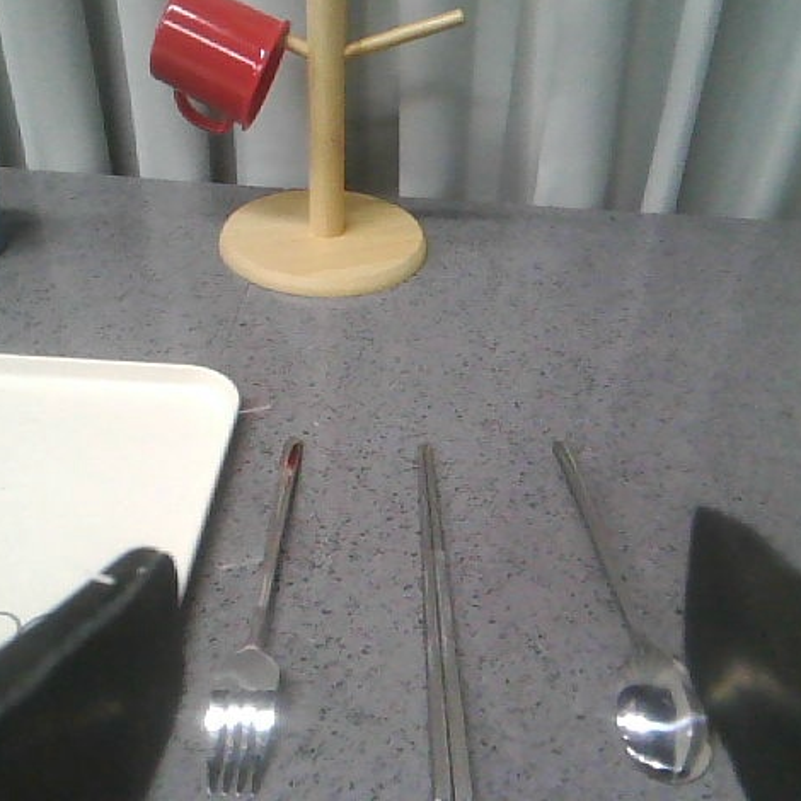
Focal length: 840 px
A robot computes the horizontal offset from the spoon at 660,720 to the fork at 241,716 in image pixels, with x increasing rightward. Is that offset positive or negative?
negative
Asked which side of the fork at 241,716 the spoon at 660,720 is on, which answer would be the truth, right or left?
right
